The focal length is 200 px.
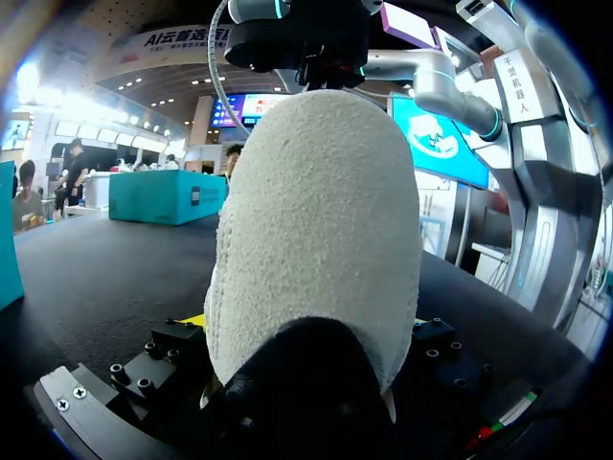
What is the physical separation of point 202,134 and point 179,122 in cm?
106.2

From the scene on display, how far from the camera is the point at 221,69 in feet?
14.485

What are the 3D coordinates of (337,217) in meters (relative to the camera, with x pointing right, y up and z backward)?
(0.008, 0.004, -0.050)

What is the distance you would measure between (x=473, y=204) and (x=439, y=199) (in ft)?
5.295

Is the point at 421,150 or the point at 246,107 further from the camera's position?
the point at 246,107

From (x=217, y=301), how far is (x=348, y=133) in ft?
0.202

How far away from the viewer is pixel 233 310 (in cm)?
5.1

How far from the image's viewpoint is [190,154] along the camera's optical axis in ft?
16.830

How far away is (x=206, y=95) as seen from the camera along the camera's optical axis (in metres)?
5.287

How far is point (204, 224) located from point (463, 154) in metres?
1.968

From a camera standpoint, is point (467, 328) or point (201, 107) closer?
point (467, 328)

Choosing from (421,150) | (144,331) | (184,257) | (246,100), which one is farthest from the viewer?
(246,100)

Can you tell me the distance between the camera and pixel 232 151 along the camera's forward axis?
5.367 feet

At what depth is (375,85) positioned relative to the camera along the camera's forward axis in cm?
444.6

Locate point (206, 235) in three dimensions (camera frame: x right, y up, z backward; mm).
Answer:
(-207, -2, -391)

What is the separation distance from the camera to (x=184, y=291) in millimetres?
170

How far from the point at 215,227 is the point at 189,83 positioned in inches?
294.58

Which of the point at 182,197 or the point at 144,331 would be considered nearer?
the point at 144,331

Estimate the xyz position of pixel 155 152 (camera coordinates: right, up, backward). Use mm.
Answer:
(-4408, 2408, -4420)

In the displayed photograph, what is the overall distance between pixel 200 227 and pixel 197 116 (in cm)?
719.7

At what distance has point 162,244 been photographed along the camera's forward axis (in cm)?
28.7

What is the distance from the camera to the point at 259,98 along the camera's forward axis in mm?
6118

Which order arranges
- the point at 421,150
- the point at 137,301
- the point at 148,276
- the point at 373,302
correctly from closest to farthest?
the point at 373,302
the point at 137,301
the point at 148,276
the point at 421,150
